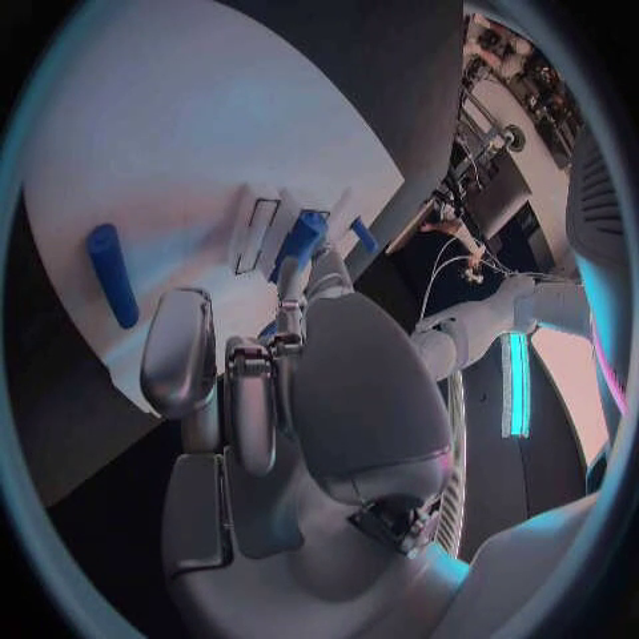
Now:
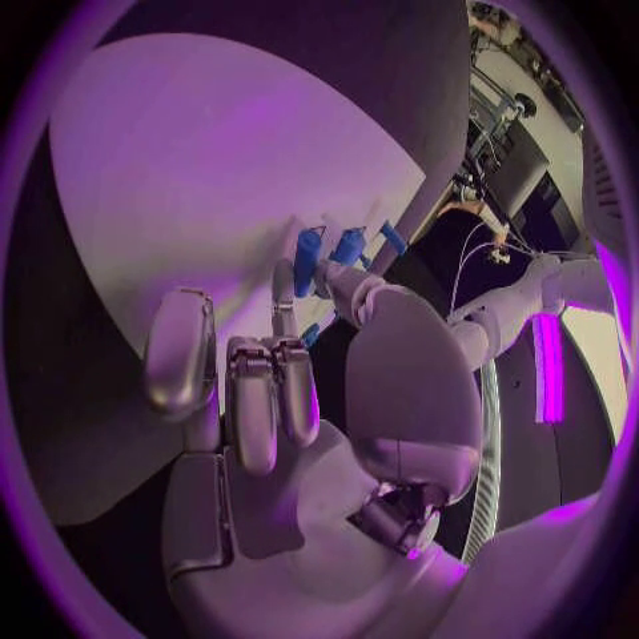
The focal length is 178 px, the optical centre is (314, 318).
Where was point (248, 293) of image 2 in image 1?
[197, 270]
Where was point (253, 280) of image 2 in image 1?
[201, 255]
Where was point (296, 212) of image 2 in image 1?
[248, 180]
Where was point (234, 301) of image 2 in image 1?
[179, 276]
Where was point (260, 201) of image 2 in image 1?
[206, 163]
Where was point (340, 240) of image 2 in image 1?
[297, 220]
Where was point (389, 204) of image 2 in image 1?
[360, 197]
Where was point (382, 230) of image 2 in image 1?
[353, 227]
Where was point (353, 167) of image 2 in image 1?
[321, 145]
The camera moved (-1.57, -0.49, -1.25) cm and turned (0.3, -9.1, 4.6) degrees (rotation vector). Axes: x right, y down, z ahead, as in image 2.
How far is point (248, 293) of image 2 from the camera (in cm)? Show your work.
In image 1: (197, 270)
Lens distortion: too large to triangulate
Depth by eye ≈ 12.7 cm
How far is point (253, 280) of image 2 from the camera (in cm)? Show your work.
In image 1: (201, 255)
Lens distortion: too large to triangulate
Depth by eye ≈ 12.2 cm
